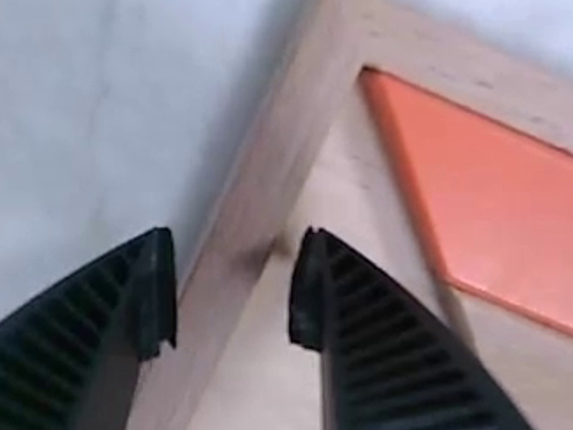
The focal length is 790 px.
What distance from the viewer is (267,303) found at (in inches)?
5.06

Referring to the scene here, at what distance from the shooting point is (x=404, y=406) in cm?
9.0

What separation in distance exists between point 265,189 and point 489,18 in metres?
0.043

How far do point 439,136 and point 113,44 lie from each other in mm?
50

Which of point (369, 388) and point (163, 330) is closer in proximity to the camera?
point (369, 388)

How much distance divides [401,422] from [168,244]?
0.046 meters

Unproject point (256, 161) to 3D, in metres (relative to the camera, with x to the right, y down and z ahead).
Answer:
(-0.004, -0.008, 0.117)

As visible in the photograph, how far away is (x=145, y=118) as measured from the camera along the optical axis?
0.121m

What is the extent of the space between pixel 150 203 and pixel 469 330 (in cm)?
5.2

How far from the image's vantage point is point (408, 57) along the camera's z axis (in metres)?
0.115

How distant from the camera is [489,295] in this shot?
12.3 cm

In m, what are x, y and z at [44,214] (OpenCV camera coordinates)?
(-0.038, 0.000, 0.123)

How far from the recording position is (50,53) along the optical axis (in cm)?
11.6

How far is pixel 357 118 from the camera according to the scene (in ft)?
0.394

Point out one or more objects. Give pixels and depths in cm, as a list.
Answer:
- square wooden tray (334, 48): 11.3 cm

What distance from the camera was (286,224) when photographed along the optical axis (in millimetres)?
125

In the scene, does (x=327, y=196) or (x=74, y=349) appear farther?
(x=327, y=196)
